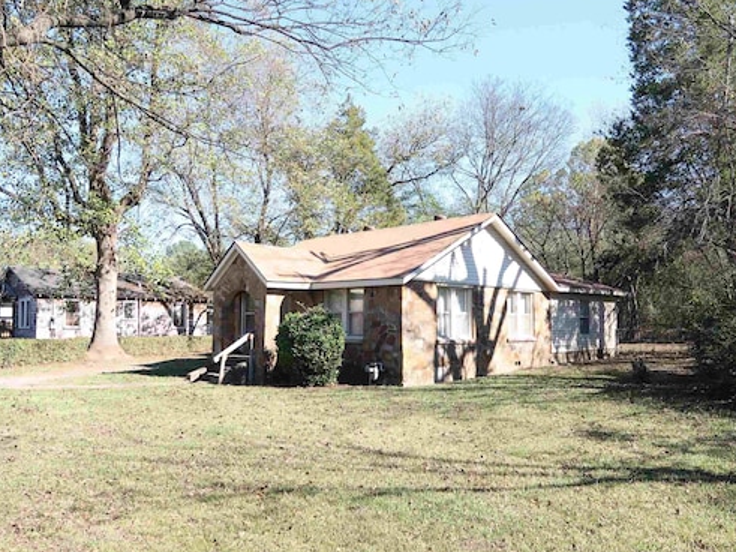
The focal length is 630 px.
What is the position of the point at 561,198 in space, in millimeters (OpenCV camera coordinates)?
(12090, -4813, 38590)

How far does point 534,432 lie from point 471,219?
33.9 ft

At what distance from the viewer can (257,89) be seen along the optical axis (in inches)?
1003

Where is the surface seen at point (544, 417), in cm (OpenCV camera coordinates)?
(294, 236, 1023)

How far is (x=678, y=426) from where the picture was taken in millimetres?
9455

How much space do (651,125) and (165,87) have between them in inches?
484

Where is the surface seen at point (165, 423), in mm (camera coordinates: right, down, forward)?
(-3228, 2367, 10145)

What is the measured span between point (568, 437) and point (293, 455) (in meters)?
3.87

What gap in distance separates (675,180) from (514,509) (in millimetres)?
22541

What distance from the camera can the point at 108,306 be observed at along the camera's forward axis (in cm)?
2440

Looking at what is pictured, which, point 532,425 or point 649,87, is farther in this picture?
point 649,87

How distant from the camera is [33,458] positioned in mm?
7783

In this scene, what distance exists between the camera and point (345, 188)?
3150 centimetres

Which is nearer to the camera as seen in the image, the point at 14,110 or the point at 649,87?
the point at 14,110

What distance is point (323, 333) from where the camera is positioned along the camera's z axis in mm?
15169

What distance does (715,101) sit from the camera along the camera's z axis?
43.5 feet

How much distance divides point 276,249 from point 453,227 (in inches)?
211

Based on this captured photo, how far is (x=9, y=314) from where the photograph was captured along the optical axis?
142ft

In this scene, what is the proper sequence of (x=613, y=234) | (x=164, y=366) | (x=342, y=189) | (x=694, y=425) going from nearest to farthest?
1. (x=694, y=425)
2. (x=164, y=366)
3. (x=342, y=189)
4. (x=613, y=234)

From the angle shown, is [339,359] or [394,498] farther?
[339,359]

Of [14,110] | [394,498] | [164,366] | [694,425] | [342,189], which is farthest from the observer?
[342,189]

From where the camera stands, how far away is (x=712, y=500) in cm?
579

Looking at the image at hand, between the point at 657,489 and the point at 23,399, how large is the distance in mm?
12240
